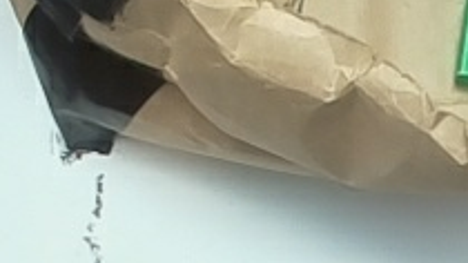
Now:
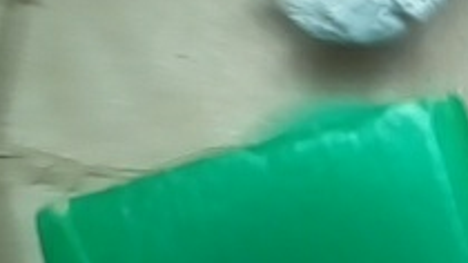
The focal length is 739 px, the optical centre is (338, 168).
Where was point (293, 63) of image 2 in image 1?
out of view
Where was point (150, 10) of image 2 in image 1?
out of view
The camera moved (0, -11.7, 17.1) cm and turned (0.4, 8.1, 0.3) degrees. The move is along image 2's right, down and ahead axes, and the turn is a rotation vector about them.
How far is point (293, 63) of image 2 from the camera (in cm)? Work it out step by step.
Match in image 1: out of view, so can't triangulate
Depth by eye ≈ 14.6 cm
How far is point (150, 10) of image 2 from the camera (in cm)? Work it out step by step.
Match in image 1: out of view, so can't triangulate
Depth by eye ≈ 14.5 cm
